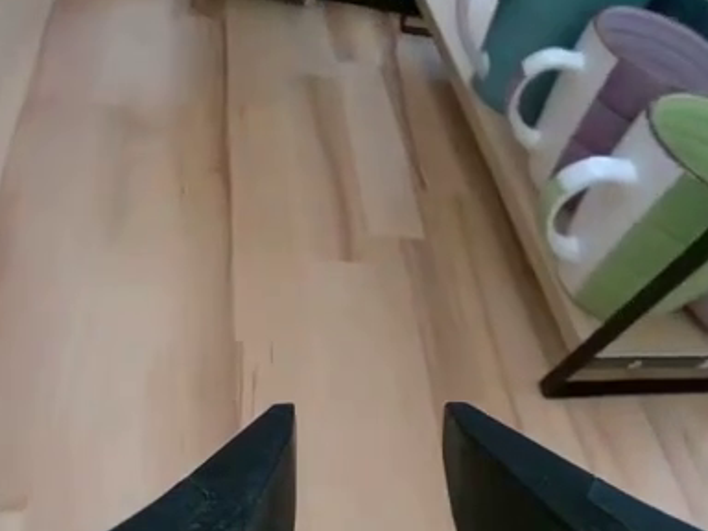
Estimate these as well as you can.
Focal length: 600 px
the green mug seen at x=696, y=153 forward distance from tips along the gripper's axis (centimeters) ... 19.3
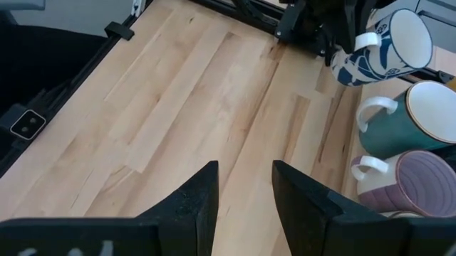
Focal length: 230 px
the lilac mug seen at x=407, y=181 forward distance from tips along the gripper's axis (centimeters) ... 14.7
